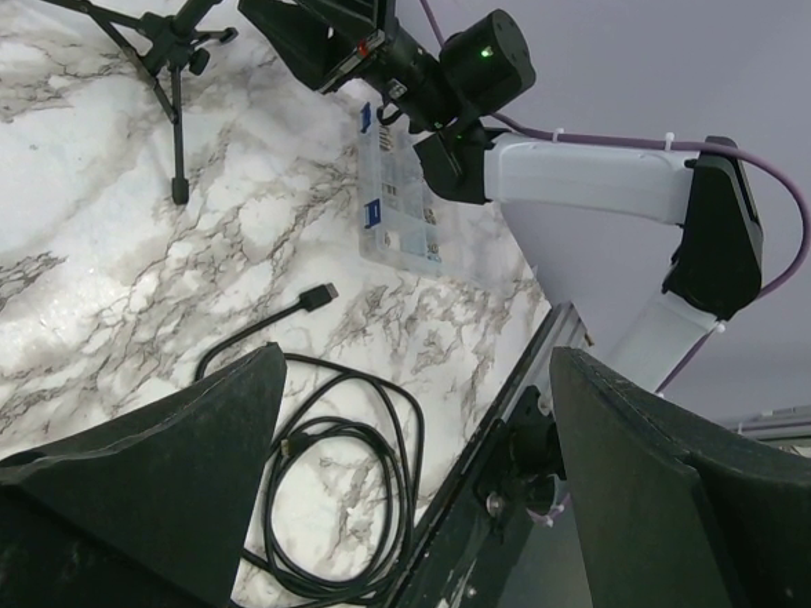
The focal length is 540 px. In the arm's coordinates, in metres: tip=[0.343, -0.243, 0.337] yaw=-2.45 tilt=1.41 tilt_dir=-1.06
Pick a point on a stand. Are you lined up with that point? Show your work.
Stand: pixel (178, 42)
Spot straight below the gripper: (72, 470)
Error right in the picture ≈ -0.031 m (measured in the arm's xy plane; from this camera angle, the point appears right of the landing spot)
Error up in the picture ≈ 0.300 m
Picture right, in the arm's axes = (cos(yaw), sin(yaw)) = (cos(-2.45), sin(-2.45)) = (-0.770, -0.638)
Picture up, in the arm's axes = (-sin(yaw), cos(yaw)) = (0.638, -0.770)
Move = error right × picture right + error up × picture up = -0.031 × (-0.770, -0.638) + 0.300 × (0.638, -0.770) = (0.215, -0.211) m
Target = tip + move = (0.343, -0.243) + (0.215, -0.211) = (0.558, -0.454) m
Distance to move = √(0.215² + (-0.211)²) = 0.301 m
Lined up (within 0.02 m)? 0.301 ≥ 0.02, so no
